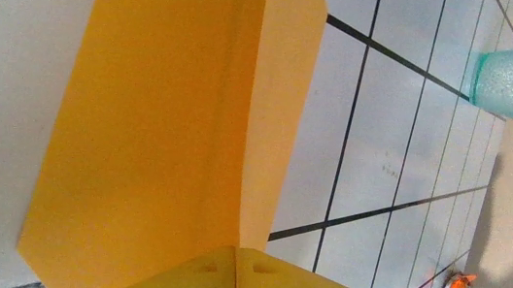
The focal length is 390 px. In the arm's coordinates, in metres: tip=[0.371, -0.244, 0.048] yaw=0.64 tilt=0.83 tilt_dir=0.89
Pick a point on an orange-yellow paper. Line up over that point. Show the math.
Orange-yellow paper: pixel (140, 188)
Spot straight below the gripper: (146, 217)
Offset right in the picture ≈ -0.001 m
Offset up in the picture ≈ 0.010 m
Picture right, in the arm's axes = (cos(yaw), sin(yaw)) = (cos(0.64), sin(0.64)) = (0.802, 0.597)
Picture up, in the arm's axes = (-sin(yaw), cos(yaw)) = (-0.597, 0.802)
Move = offset right * picture right + offset up * picture up = -0.001 * (0.802, 0.597) + 0.010 * (-0.597, 0.802) = (-0.007, 0.007) m
New position = tip + move = (0.371, -0.244) + (-0.007, 0.007) = (0.364, -0.237) m
Length of the move = sqrt((-0.007)^2 + 0.007^2) = 0.010 m
Lined up to begin with (within 0.02 m)? 0.010 < 0.02, so yes
